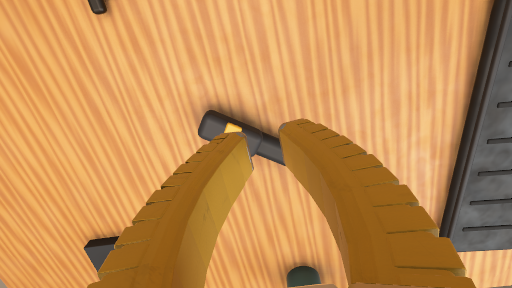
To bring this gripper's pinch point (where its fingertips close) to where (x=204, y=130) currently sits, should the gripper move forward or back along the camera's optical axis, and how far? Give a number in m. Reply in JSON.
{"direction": "forward", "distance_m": 0.198}

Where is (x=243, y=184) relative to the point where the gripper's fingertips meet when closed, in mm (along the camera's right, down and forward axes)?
(-13, 21, -13)

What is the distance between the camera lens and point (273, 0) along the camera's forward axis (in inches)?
13.14

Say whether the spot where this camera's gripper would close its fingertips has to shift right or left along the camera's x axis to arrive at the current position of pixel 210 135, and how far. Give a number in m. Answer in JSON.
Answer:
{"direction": "left", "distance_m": 0.069}

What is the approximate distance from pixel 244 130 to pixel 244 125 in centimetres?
1.2

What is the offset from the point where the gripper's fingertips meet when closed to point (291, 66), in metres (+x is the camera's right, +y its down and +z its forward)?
(0.043, -0.109, 0.198)

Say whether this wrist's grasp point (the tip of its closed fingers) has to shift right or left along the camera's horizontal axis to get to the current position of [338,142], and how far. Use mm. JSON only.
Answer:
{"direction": "right", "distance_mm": 31}

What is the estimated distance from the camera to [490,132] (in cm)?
38.1

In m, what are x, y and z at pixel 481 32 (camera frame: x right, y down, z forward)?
(0.290, -0.143, 0.344)

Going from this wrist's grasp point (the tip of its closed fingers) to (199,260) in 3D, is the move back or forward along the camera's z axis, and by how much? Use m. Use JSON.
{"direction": "back", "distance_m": 0.069}

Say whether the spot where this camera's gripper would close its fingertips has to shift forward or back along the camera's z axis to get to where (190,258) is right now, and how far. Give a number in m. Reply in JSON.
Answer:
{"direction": "back", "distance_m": 0.077}

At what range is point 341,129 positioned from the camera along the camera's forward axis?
0.403 metres

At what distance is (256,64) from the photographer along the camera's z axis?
0.366 m

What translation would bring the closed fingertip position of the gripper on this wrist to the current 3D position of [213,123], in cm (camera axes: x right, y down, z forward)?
(-6.4, -3.1, 19.4)

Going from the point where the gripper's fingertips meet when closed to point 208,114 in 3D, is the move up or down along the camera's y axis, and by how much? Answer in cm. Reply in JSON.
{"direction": "up", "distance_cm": 4.3}

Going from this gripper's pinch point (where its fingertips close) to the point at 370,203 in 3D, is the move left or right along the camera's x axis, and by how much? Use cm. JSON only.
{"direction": "right", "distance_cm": 2.8}

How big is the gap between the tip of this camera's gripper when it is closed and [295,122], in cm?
2.6

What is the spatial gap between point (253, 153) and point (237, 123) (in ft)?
0.158

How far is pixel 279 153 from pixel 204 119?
11.8cm

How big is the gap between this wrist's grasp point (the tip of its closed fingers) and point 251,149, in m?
0.209
